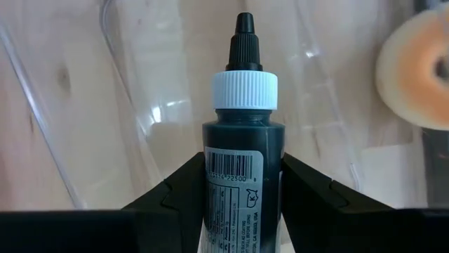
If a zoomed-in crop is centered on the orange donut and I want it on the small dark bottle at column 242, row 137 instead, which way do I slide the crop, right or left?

left

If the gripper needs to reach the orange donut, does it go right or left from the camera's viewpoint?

right

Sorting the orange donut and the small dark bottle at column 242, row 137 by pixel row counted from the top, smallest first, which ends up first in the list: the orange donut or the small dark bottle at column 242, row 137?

the orange donut

